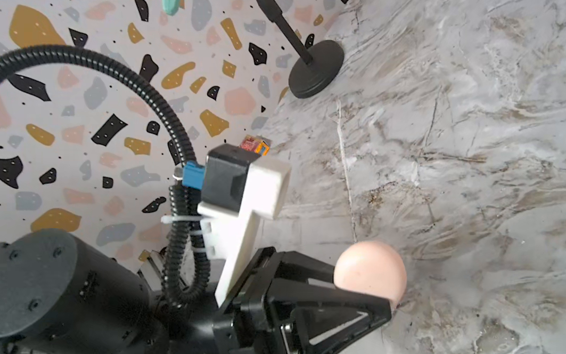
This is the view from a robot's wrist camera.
camera range to the spot at (542, 289): 258 mm
the spot at (197, 212) camera distance: 241 mm
more distant: the spot at (108, 137) or the spot at (513, 23): the spot at (108, 137)
the spot at (296, 230) distance from lens: 502 mm
depth to the spot at (443, 72): 471 mm
